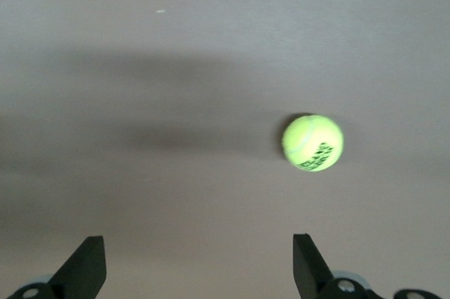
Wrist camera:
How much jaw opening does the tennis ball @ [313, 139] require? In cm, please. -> 6.8 centimeters.
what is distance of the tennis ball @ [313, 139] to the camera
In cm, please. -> 35.9 centimeters.
